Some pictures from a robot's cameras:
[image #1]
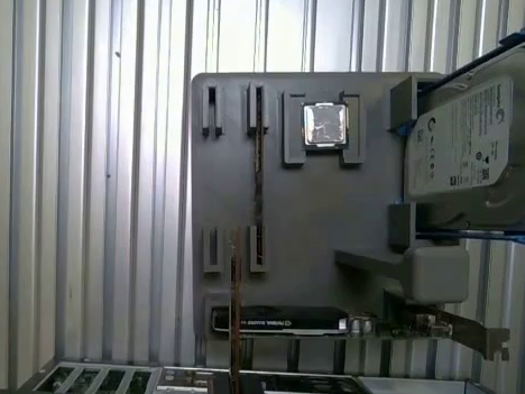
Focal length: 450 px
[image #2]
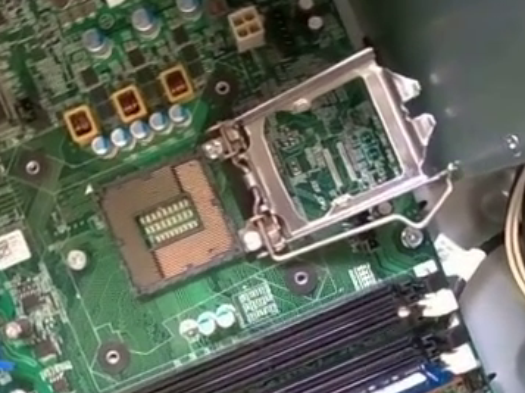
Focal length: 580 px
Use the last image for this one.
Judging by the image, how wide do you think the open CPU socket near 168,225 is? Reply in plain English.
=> A grasp on the open CPU socket near 168,225 requires a jaw opening of about 4.0 centimeters.
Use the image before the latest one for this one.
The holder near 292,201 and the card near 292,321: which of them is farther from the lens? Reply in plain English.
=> Given the holder near 292,201 and the card near 292,321, the farther one from the lens is the holder.
